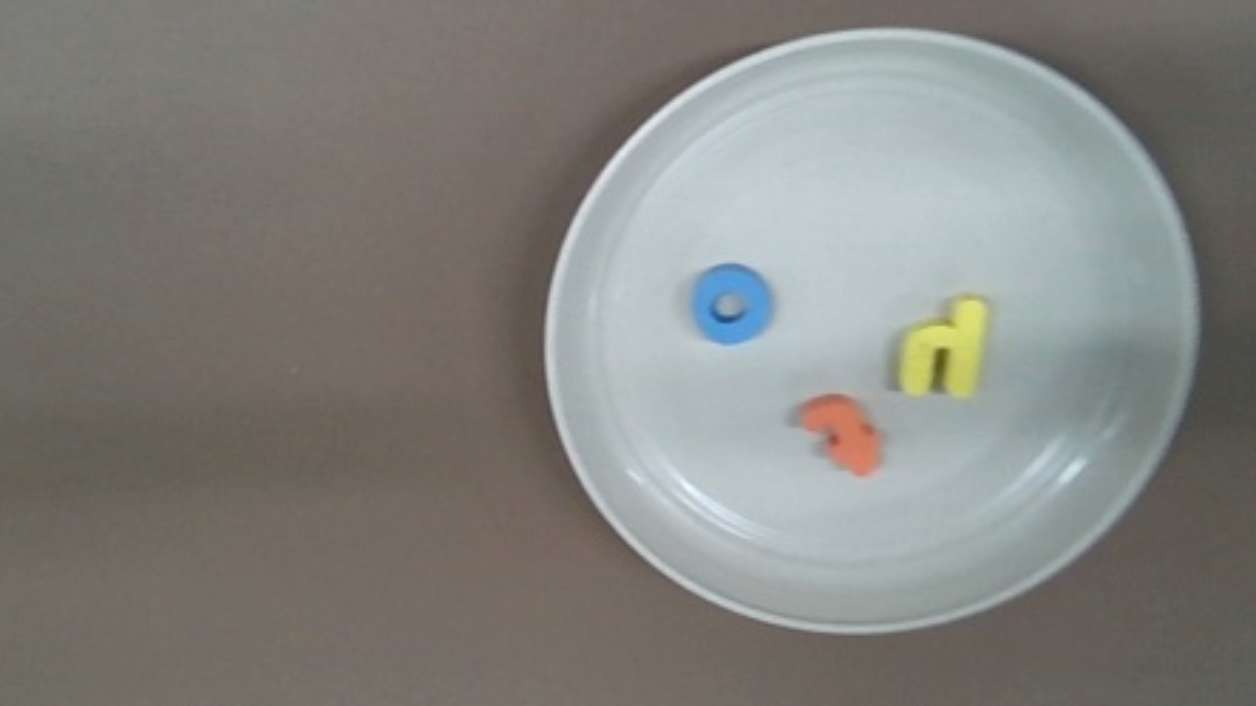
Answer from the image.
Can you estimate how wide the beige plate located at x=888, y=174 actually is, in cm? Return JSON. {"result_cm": 20}
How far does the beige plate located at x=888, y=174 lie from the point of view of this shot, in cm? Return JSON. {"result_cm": 33}
